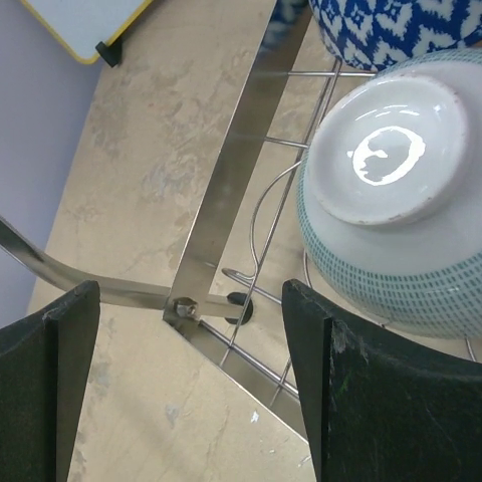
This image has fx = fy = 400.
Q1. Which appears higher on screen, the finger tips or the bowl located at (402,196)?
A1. the bowl located at (402,196)

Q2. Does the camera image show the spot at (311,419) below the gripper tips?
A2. yes

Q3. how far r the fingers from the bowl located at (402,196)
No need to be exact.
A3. 8 centimetres

